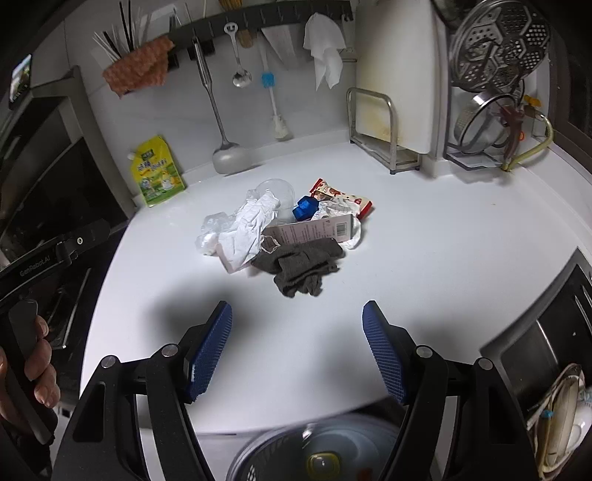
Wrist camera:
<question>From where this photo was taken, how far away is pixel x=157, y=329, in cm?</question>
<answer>About 26.9 cm.</answer>
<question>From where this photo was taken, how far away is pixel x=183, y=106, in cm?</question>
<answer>About 42.8 cm.</answer>
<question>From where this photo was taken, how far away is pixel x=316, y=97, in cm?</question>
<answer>About 49.1 cm.</answer>
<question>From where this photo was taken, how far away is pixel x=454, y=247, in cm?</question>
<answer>About 28.1 cm.</answer>
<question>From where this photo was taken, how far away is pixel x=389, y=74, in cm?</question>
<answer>About 31.8 cm.</answer>
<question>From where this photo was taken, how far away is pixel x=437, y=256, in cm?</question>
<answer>About 27.7 cm.</answer>
